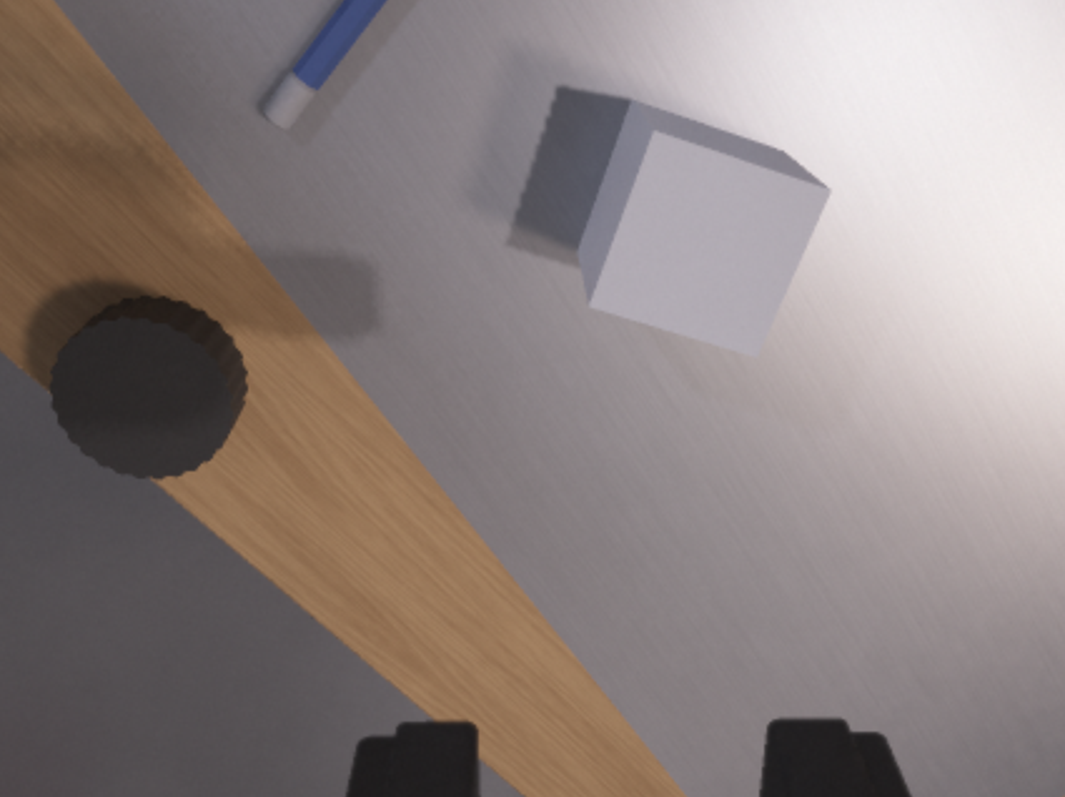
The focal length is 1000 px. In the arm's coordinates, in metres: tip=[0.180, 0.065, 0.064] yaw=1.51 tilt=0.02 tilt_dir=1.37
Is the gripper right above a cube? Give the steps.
Cube: at (697, 229)
Going straight down, the gripper lands at: (559, 313)
Error right in the picture ≈ 0.027 m
Error up in the picture ≈ 0.033 m
Picture right, in the arm's axes = (cos(yaw), sin(yaw)) = (cos(1.51), sin(1.51)) = (0.061, 0.998)
Picture up, in the arm's axes = (-sin(yaw), cos(yaw)) = (-0.998, 0.061)
Move = error right × picture right + error up × picture up = 0.027 × (0.061, 0.998) + 0.033 × (-0.998, 0.061) = (-0.031, 0.029) m
New position = tip + move = (0.180, 0.065) + (-0.031, 0.029) = (0.149, 0.094) m
Length of the move = √((-0.031)² + 0.029²) = 0.042 m
Lined up (within 0.02 m)? 0.042 ≥ 0.02, so no
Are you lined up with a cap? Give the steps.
Cap: at (149, 387)
Going straight down, the gripper lands at: (559, 313)
Error right in the picture ≈ -0.100 m
Error up in the picture ≈ -0.012 m
Picture right, in the arm's axes = (cos(yaw), sin(yaw)) = (cos(1.51), sin(1.51)) = (0.061, 0.998)
Picture up, in the arm's axes = (-sin(yaw), cos(yaw)) = (-0.998, 0.061)
Move = error right × picture right + error up × picture up = -0.100 × (0.061, 0.998) + (-0.012) × (-0.998, 0.061) = (0.006, -0.101) m
New position = tip + move = (0.180, 0.065) + (0.006, -0.101) = (0.186, -0.036) m
Length of the move = √(0.006² + (-0.101)²) = 0.101 m
Lined up (within 0.02 m)? 0.101 ≥ 0.02, so no
